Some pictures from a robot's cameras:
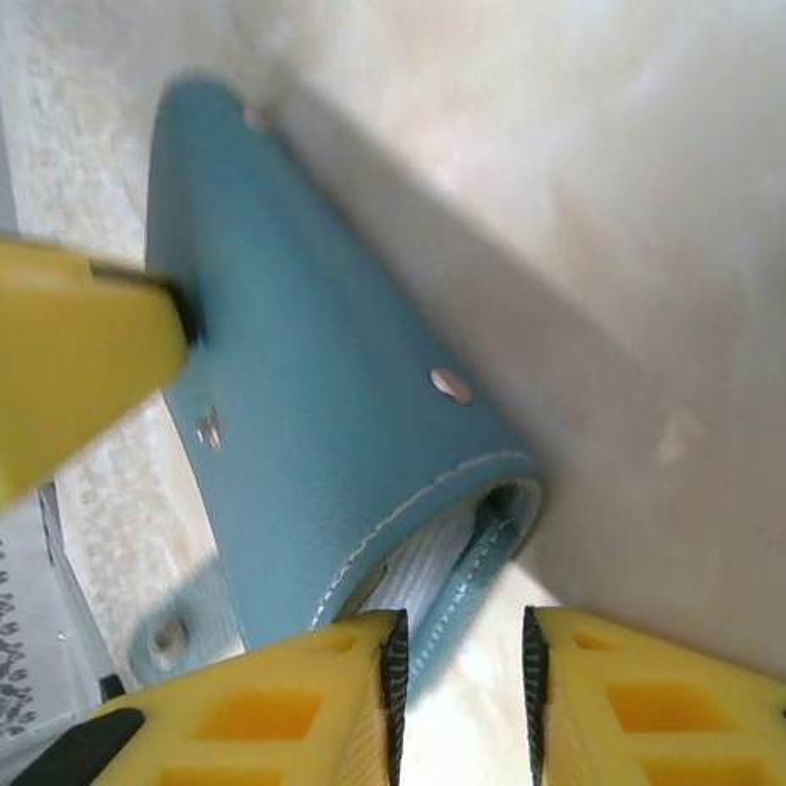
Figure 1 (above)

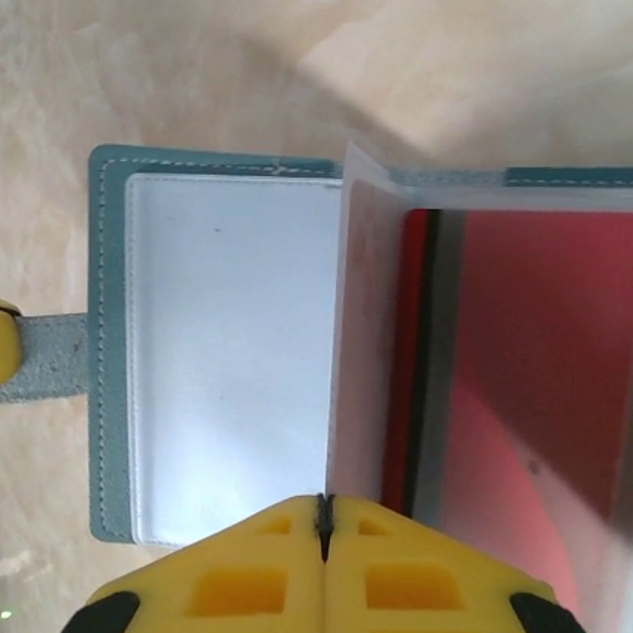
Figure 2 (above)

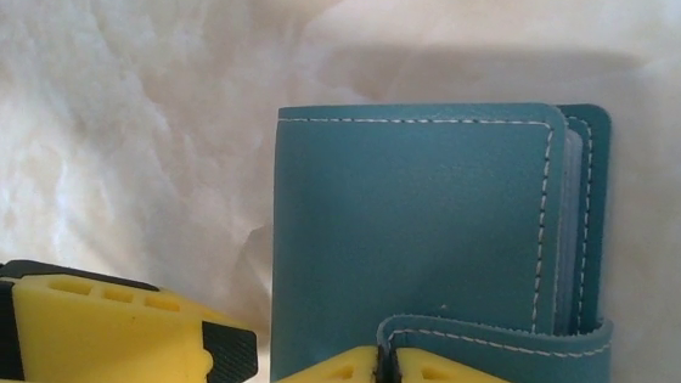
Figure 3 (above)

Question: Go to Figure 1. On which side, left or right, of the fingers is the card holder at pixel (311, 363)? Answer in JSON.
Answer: {"estimate": "left"}

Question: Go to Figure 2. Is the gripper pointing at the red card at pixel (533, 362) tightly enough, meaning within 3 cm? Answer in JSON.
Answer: {"estimate": false}

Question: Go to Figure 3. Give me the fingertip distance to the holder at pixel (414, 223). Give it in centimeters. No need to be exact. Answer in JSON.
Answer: {"estimate_cm": 3}

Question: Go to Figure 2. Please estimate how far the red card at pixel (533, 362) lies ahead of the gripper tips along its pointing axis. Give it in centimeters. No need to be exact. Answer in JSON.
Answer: {"estimate_cm": 2}

